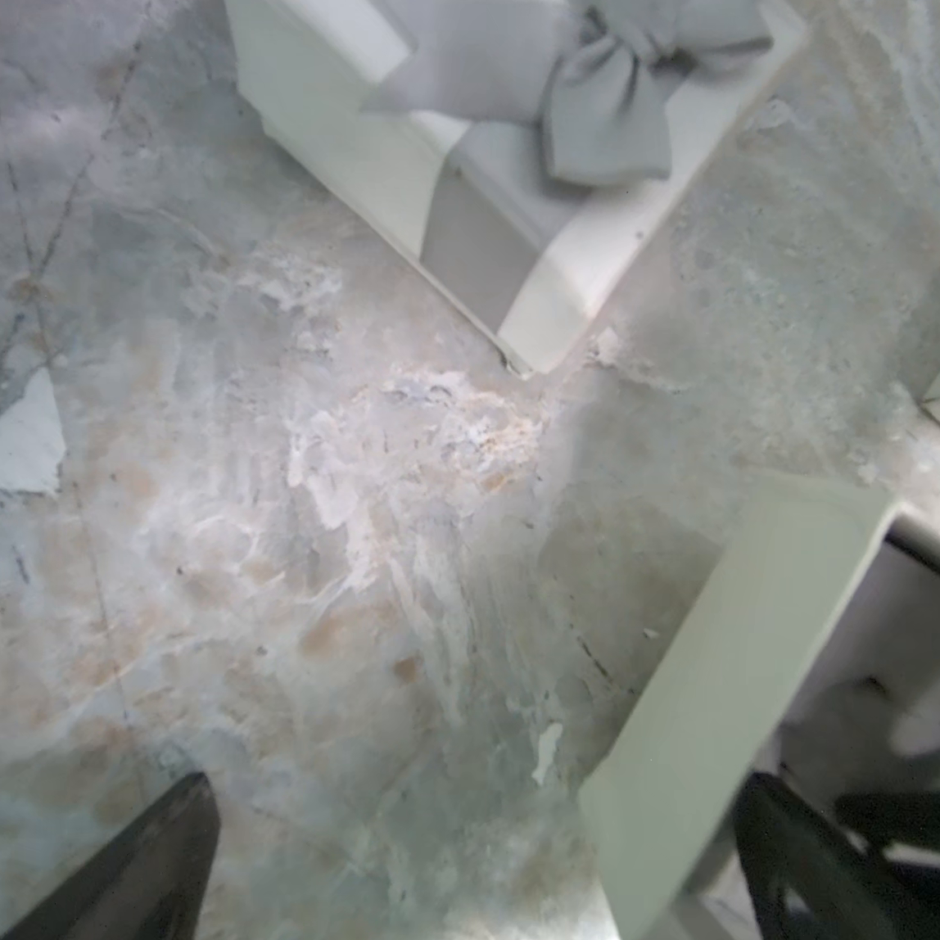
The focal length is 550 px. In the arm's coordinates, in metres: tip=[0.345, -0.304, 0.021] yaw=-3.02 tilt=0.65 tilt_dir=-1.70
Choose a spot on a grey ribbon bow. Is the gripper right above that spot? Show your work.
Grey ribbon bow: at (526, 61)
Spot straight below the gripper: (464, 765)
Error right in the image ≈ 0.003 m
Error up in the image ≈ 0.107 m
Image right, in the arm's axes = (cos(yaw), sin(yaw)) = (cos(-3.02), sin(-3.02)) = (-0.993, -0.121)
Image up, in the arm's axes = (-sin(yaw), cos(yaw)) = (0.121, -0.993)
Move = error right × image right + error up × image up = 0.003 × (-0.993, -0.121) + 0.107 × (0.121, -0.993) = (0.010, -0.107) m
Target = tip + move = (0.345, -0.304) + (0.010, -0.107) = (0.355, -0.411) m
Distance to move = √(0.010² + (-0.107)²) = 0.107 m
Lined up (within 0.02 m)? 0.107 ≥ 0.02, so no
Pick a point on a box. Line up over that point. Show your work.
Box: at (521, 246)
Spot straight below the gripper: (464, 765)
Error right in the image ≈ 0.003 m
Error up in the image ≈ 0.081 m
Image right, in the arm's axes = (cos(yaw), sin(yaw)) = (cos(-3.02), sin(-3.02)) = (-0.993, -0.121)
Image up, in the arm's axes = (-sin(yaw), cos(yaw)) = (0.121, -0.993)
Move = error right × image right + error up × image up = 0.003 × (-0.993, -0.121) + 0.081 × (0.121, -0.993) = (0.007, -0.081) m
Target = tip + move = (0.345, -0.304) + (0.007, -0.081) = (0.352, -0.385) m
Distance to move = √(0.007² + (-0.081)²) = 0.081 m
Lined up to begin with (within 0.02 m)? 0.081 ≥ 0.02, so no
